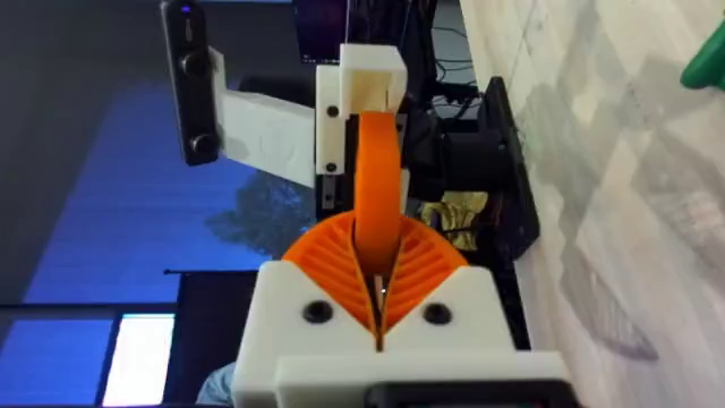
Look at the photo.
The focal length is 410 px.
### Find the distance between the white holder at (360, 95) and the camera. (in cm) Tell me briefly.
Estimated at 22.8 cm.

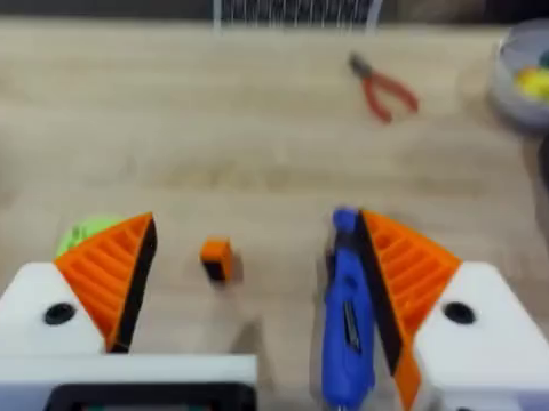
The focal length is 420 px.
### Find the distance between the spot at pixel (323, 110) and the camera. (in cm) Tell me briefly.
Estimated at 57.2 cm.

